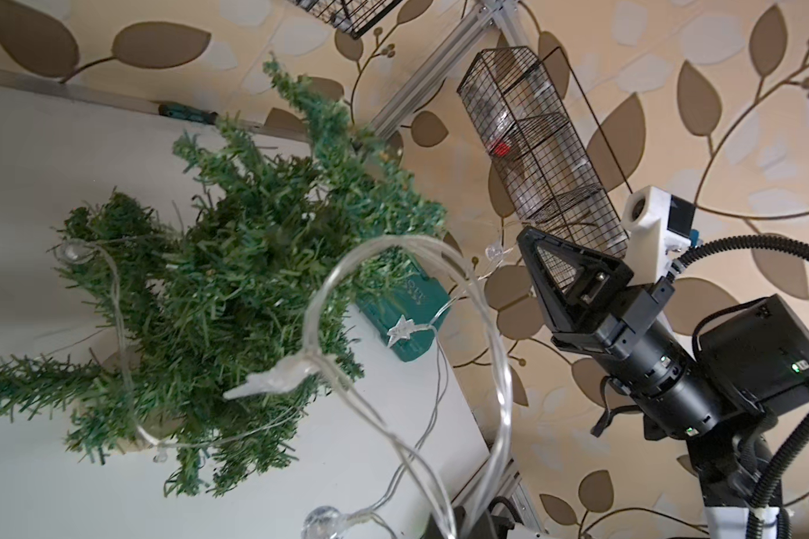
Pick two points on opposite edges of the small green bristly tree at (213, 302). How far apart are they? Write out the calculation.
Actual span ~ 22.9 cm
Opposite edges: (72, 450), (373, 136)
Apparent span = sqrt((373 - 72)**2 + (450 - 136)**2) = 435 px
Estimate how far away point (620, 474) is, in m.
0.78
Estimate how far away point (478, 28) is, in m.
0.73
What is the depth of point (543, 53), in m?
0.70
